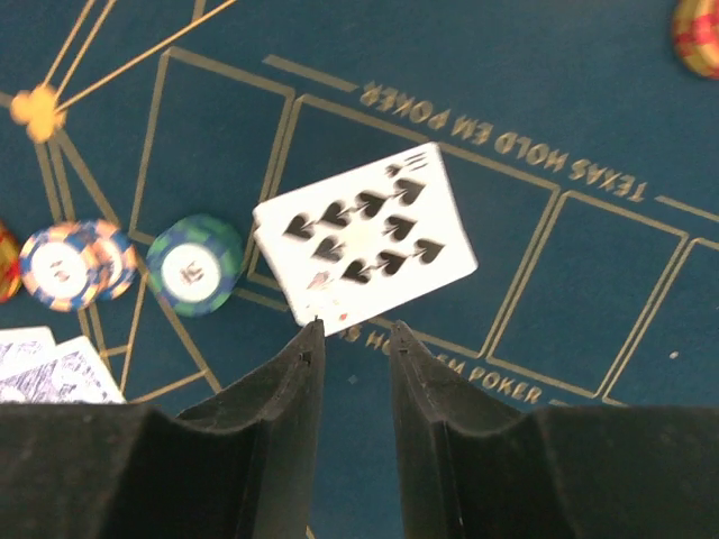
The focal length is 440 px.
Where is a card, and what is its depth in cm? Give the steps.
Location: (361, 241)
Opposite edges: (276, 275), (457, 210)
Size in pixels = sqrt((457 - 276)^2 + (275 - 210)^2) = 192 px
Physical size: about 9.2 cm
Distance = focal length * physical size / size in pixels = 440 * 9.2 / 192 = 21.1 cm
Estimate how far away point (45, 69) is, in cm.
20.0
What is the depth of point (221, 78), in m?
0.20
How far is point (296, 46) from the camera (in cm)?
18.9
